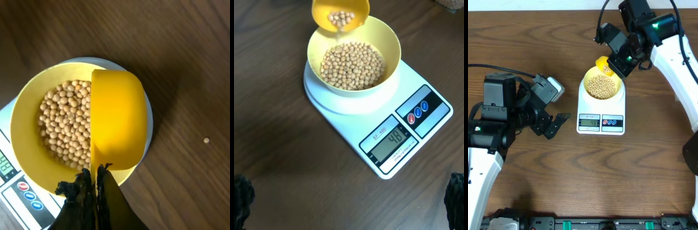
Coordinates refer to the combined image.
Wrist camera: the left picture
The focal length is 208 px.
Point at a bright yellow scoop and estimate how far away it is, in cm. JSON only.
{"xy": [117, 118], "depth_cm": 10.6}
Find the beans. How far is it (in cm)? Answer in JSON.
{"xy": [61, 124], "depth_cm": 21.2}
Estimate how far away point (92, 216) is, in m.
0.061
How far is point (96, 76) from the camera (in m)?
0.116
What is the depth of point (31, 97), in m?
0.198
